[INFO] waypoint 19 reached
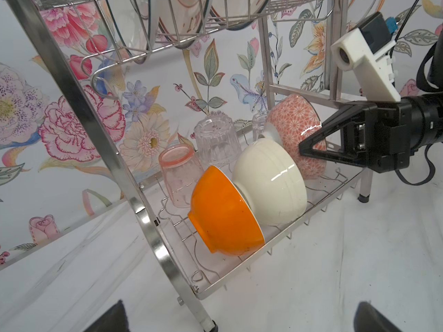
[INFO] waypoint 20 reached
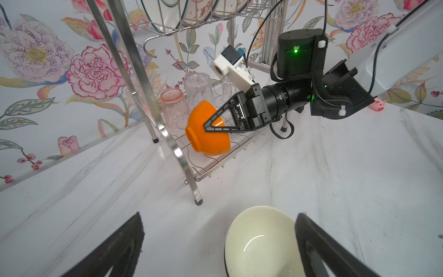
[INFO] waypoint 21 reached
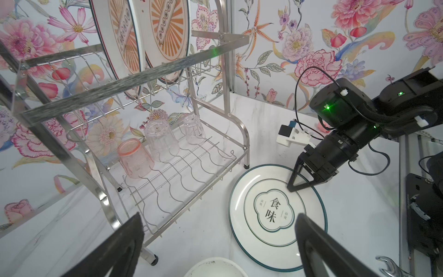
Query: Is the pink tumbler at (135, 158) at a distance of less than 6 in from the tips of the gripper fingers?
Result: No.
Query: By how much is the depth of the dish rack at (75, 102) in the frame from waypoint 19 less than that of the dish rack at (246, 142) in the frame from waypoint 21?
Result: 9.4 in.
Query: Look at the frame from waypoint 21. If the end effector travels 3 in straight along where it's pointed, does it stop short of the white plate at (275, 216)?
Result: Yes.
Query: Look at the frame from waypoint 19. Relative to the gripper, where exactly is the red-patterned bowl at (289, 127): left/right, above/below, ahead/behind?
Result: 2.5 in right, then 0.7 in up, then 8.8 in forward.
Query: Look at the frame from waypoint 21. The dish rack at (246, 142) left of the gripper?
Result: No.
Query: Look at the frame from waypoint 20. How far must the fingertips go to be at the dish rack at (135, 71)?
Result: 7.5 in.
